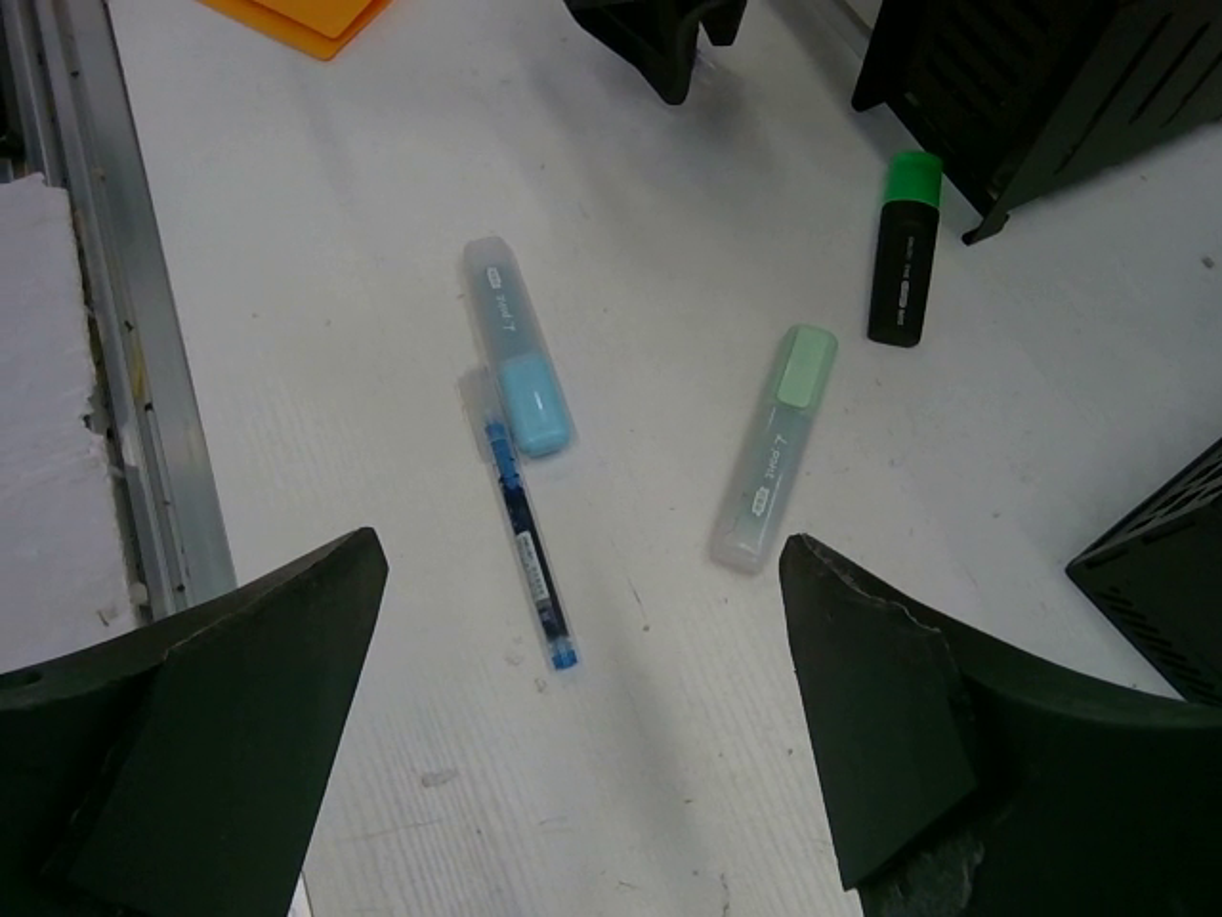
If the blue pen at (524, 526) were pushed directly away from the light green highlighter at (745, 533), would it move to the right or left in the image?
left
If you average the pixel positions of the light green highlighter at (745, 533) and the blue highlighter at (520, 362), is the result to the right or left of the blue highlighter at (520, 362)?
right
